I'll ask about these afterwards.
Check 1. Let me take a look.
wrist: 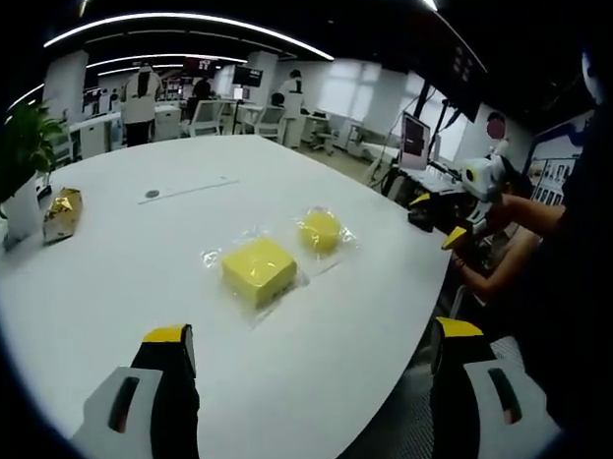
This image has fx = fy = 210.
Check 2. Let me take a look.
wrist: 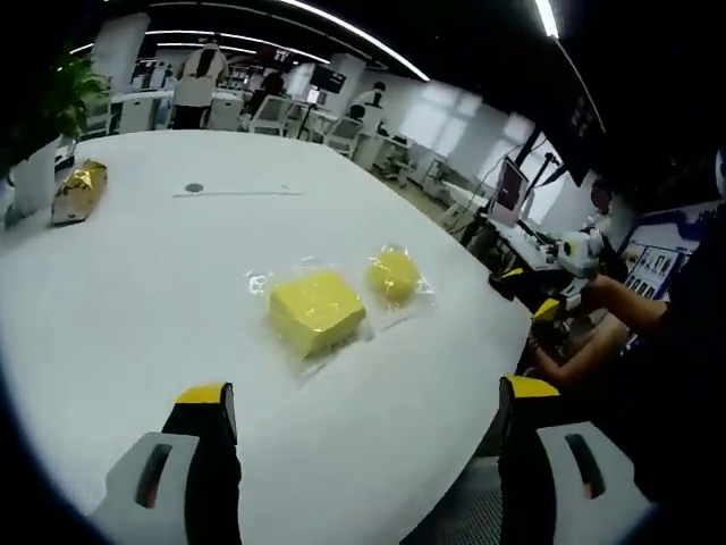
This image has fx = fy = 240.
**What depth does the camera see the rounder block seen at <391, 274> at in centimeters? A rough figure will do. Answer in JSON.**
{"estimate_cm": 34}

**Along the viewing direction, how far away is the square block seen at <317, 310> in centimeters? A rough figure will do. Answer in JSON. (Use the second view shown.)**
{"estimate_cm": 23}

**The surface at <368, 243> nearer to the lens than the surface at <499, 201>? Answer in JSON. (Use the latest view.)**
{"estimate": true}

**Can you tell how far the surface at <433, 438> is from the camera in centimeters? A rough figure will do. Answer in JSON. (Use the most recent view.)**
{"estimate_cm": 21}

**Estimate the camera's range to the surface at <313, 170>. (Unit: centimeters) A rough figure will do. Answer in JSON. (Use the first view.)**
{"estimate_cm": 78}

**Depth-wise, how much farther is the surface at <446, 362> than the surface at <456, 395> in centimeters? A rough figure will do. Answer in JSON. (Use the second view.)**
{"estimate_cm": 4}

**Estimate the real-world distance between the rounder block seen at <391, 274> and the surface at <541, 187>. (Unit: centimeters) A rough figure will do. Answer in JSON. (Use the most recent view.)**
{"estimate_cm": 444}

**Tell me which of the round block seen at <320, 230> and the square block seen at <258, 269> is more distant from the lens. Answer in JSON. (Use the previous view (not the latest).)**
{"estimate": "round block"}

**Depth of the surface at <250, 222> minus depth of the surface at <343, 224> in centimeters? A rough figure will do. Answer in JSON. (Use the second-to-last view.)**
{"estimate_cm": -8}

